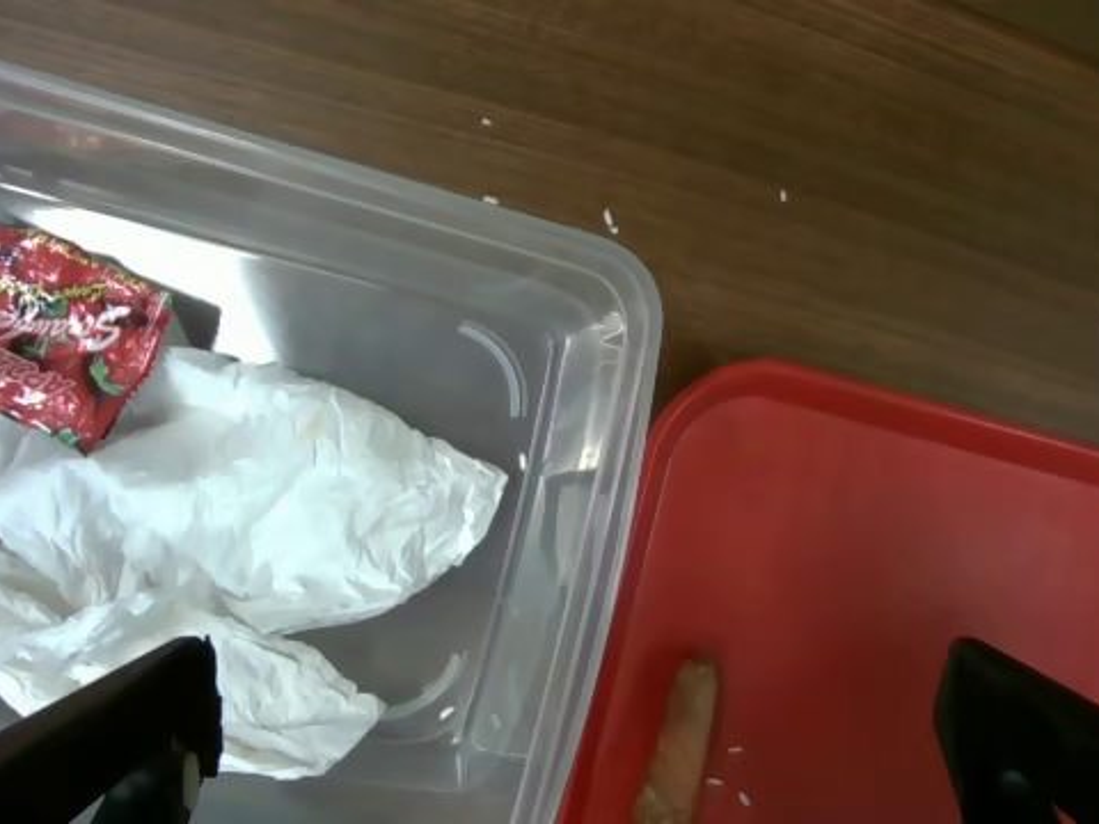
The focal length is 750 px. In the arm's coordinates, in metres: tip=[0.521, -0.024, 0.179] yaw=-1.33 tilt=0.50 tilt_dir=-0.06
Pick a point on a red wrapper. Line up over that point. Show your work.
Red wrapper: at (19, 321)
Where the gripper would land: (500, 514)
Error right in the image: about -0.154 m
Error up in the image: about 0.064 m
Image right, in the arm's axes = (cos(yaw), sin(yaw)) = (cos(-1.33), sin(-1.33)) = (0.238, -0.971)
Image up, in the arm's axes = (-sin(yaw), cos(yaw)) = (0.971, 0.238)
Move = error right * image right + error up * image up = -0.154 * (0.238, -0.971) + 0.064 * (0.971, 0.238) = (0.025, 0.165) m
Target = tip + move = (0.521, -0.024) + (0.025, 0.165) = (0.546, 0.141) m
Length of the move = sqrt(0.025^2 + 0.165^2) = 0.167 m
Lined up already (within 0.02 m)? 0.167 >= 0.02, so no
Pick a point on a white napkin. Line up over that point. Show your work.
White napkin: at (241, 527)
Where the gripper would land: (500, 514)
Error right in the image: about -0.082 m
Error up in the image: about 0.000 m
Image right, in the arm's axes = (cos(yaw), sin(yaw)) = (cos(-1.33), sin(-1.33)) = (0.238, -0.971)
Image up, in the arm's axes = (-sin(yaw), cos(yaw)) = (0.971, 0.238)
Move = error right * image right + error up * image up = -0.082 * (0.238, -0.971) + 0.000 * (0.971, 0.238) = (-0.020, 0.080) m
Target = tip + move = (0.521, -0.024) + (-0.020, 0.080) = (0.501, 0.056) m
Length of the move = sqrt((-0.020)^2 + 0.080^2) = 0.082 m
Lined up already (within 0.02 m)? 0.082 >= 0.02, so no
